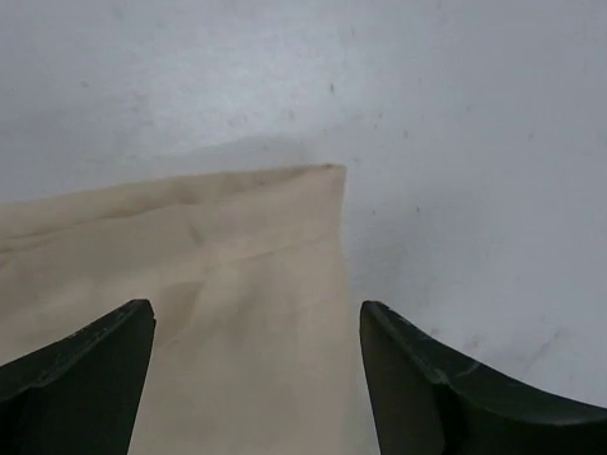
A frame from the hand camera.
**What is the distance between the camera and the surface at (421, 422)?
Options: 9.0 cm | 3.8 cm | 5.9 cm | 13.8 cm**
9.0 cm

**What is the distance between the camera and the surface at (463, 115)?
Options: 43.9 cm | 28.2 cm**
28.2 cm

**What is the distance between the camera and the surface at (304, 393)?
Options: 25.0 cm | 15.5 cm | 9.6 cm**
25.0 cm

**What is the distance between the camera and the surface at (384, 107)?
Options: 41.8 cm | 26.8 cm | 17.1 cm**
26.8 cm

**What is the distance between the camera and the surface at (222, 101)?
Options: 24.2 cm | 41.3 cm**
24.2 cm

